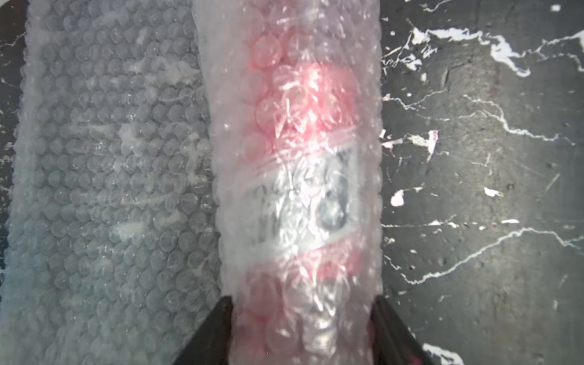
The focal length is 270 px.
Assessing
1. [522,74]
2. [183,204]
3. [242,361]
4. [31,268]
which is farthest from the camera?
[31,268]

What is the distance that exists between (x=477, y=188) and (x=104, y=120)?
8.44 inches

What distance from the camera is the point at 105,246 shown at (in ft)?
0.57

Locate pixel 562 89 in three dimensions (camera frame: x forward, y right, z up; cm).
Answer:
(11.7, 12.5, 4.0)

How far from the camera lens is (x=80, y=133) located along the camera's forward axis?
179mm

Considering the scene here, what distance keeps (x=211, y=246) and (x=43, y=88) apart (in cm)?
15.6

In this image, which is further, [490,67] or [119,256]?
[119,256]

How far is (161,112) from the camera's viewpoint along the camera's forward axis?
0.542ft

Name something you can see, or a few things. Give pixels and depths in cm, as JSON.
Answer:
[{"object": "bubble wrap", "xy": [104, 150], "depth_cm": 17.4}, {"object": "red bottle", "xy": [304, 129], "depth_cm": 8.3}]

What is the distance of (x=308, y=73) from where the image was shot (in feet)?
0.27

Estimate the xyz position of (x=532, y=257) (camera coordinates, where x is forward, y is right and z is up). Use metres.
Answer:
(0.120, 0.108, -0.031)

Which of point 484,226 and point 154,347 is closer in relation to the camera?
point 484,226

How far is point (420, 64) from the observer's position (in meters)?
0.13

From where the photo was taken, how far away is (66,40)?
0.18 metres

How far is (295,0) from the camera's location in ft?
0.27

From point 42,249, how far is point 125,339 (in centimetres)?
7.8

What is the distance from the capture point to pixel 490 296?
12.5 cm
